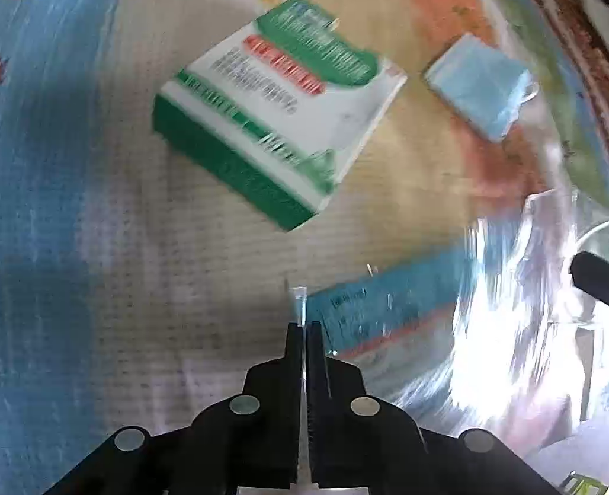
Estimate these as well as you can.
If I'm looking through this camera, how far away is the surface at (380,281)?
approximately 0.155 meters
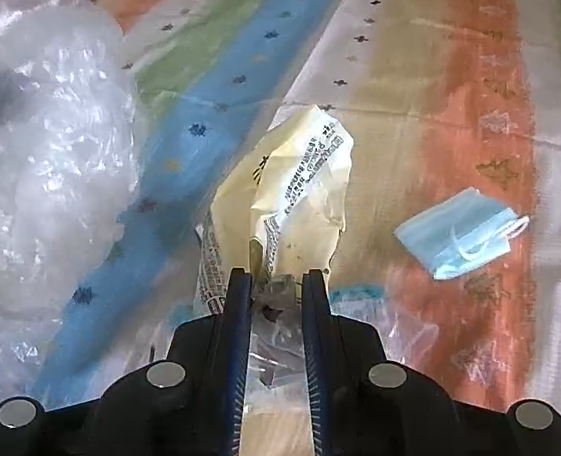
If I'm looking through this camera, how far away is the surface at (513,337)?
approximately 0.336 meters
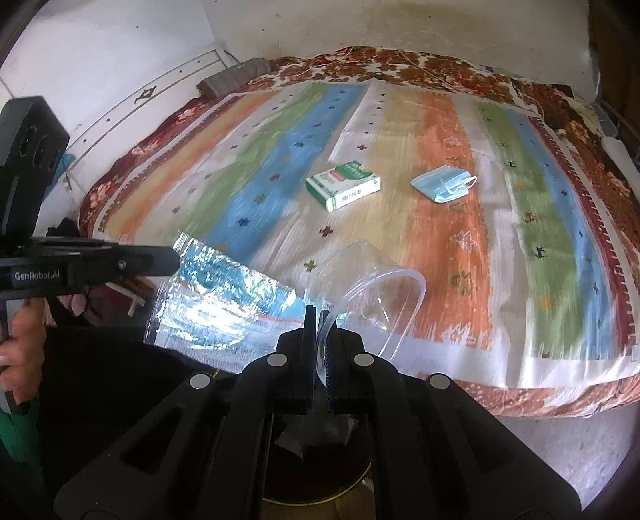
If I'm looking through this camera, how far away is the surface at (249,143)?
approximately 0.563 meters
